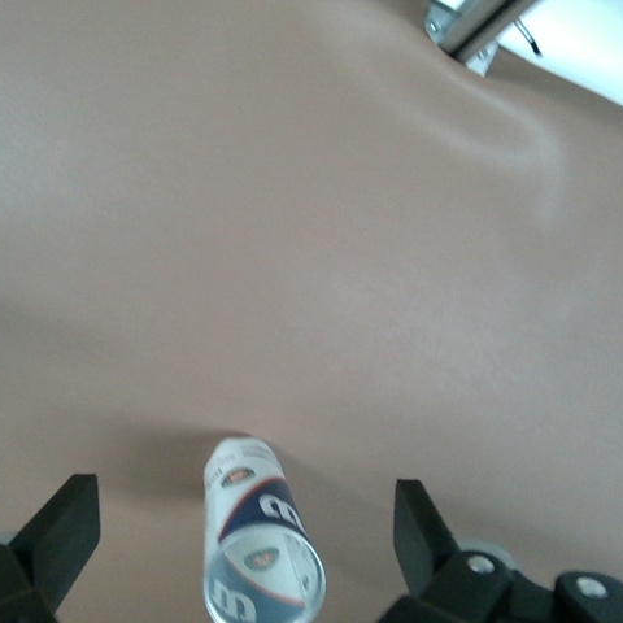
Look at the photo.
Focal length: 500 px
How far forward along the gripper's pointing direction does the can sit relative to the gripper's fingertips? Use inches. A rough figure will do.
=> 6 in
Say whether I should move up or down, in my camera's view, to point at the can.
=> Down
